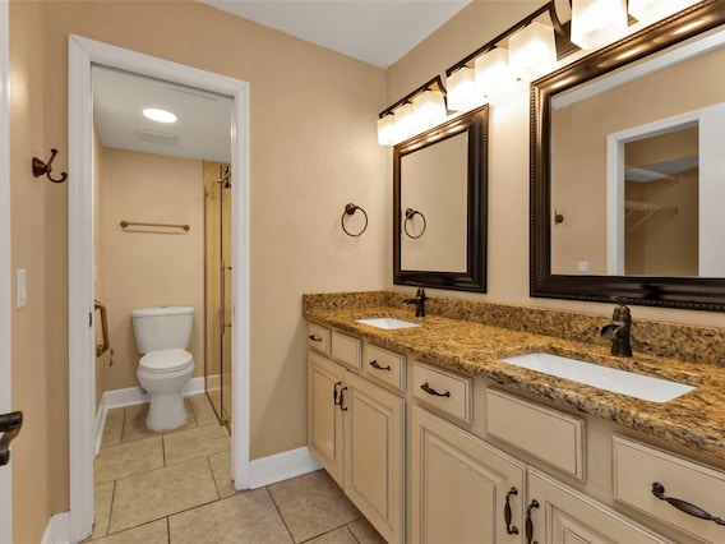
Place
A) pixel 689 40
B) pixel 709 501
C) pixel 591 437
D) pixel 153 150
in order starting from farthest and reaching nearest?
1. pixel 153 150
2. pixel 689 40
3. pixel 591 437
4. pixel 709 501

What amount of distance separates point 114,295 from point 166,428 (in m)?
1.22

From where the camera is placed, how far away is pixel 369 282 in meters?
2.27

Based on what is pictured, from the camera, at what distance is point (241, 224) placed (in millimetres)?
1836

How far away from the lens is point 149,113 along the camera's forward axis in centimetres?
239

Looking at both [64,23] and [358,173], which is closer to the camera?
[64,23]

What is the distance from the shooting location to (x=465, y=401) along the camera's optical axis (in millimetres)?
1039

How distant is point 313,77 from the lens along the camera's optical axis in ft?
6.74

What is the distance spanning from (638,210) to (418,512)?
1.25 m

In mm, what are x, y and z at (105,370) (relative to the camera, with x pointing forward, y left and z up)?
(2866, 2090, -804)

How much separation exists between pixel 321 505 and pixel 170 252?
2473mm

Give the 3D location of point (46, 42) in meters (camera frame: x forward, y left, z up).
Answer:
(1.43, 1.28, 0.93)

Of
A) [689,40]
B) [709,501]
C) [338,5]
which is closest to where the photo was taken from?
[709,501]

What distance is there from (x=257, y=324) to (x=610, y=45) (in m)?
1.89

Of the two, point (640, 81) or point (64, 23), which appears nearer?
point (640, 81)

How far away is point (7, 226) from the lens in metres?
0.84

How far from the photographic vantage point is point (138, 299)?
305 cm

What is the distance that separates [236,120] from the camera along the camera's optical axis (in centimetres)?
184

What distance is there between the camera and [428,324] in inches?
65.6

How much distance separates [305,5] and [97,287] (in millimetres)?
2440

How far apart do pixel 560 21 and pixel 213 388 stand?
133 inches

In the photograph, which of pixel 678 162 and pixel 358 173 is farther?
pixel 358 173

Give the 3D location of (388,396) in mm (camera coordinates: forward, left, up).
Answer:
(1357, -98, -473)
